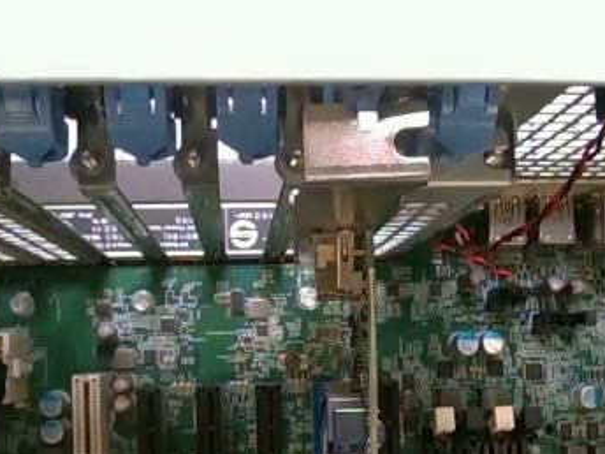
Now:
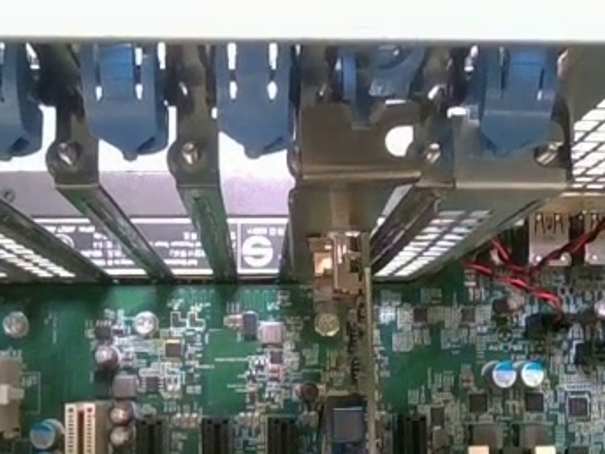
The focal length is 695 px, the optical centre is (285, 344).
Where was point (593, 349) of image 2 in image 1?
[547, 319]
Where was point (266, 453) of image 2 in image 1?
[254, 417]
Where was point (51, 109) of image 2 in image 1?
[74, 121]
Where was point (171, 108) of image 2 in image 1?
[177, 119]
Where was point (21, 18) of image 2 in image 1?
[72, 66]
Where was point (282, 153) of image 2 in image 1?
[270, 158]
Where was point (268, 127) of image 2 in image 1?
[259, 137]
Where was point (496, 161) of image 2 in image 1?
[452, 163]
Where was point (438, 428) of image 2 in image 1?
[409, 392]
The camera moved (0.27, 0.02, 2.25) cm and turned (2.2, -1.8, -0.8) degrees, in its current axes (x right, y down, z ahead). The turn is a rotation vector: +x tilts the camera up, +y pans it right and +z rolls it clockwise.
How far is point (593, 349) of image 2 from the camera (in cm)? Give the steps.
Same point in image 1: (547, 319)
Lens distortion: small
Without the rotation = (547, 319) rotated by (-2.2, 1.8, 0.8) degrees = (572, 349)
Disparity in x = 572 - 593 = -21 px
Pixels from centre = 572 - 285 = 287 px
Depth = (focal length × move right - pixels from centre × move ahead) / disparity = (695 × 0.27 - 287 × 2.25) / (-21) = (187.65 - 645.75) / (-21) = -458.1 / (-21) = 21.8 cm
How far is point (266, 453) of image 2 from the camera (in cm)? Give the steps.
Same point in image 1: (254, 417)
Lens distortion: small
Without the rotation = (254, 417) rotated by (-2.2, 1.8, 0.8) degrees = (275, 444)
Disparity in x = 275 - 266 = 9 px, too small to triangulate
Depth ≈ 22.3 cm
